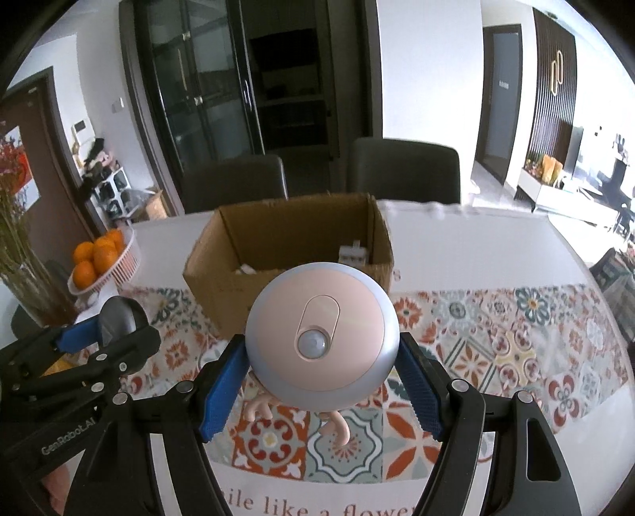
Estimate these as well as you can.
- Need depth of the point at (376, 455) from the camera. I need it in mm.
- 224 millimeters
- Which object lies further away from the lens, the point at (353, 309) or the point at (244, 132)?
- the point at (244, 132)
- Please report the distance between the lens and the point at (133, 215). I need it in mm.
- 1361 millimeters
